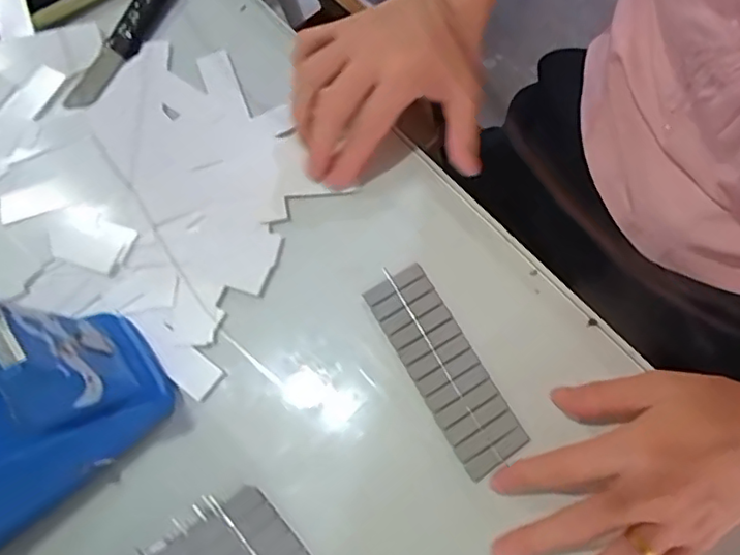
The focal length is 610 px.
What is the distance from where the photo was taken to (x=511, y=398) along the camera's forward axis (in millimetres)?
341

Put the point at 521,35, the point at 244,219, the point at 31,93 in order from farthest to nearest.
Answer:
the point at 521,35 → the point at 31,93 → the point at 244,219

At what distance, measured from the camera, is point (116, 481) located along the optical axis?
14.66 inches

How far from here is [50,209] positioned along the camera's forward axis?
0.43m

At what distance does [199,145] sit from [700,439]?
1.163 feet

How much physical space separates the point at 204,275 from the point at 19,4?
251 millimetres

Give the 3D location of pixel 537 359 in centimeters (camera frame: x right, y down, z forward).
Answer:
(10.0, 4.8, 34.5)

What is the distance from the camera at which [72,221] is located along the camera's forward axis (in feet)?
1.38

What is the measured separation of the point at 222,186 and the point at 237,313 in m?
0.09

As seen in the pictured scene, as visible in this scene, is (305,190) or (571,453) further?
(305,190)

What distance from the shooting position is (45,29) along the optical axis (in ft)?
1.56

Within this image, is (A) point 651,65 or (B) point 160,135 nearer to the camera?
(A) point 651,65

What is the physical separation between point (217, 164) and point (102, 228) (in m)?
0.08

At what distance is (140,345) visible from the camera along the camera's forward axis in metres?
0.38

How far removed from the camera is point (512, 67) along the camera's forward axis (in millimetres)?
566

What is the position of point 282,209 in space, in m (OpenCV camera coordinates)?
(-0.052, -0.044, 0.406)

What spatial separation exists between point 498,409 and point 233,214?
0.21 m

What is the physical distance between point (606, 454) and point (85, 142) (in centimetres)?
38.4

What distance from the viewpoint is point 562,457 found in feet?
0.98

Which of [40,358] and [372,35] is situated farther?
[372,35]

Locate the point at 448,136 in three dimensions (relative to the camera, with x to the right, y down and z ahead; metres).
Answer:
(0.051, -0.089, 0.381)

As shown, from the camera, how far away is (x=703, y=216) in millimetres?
379

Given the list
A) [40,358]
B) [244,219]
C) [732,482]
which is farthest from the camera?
[244,219]
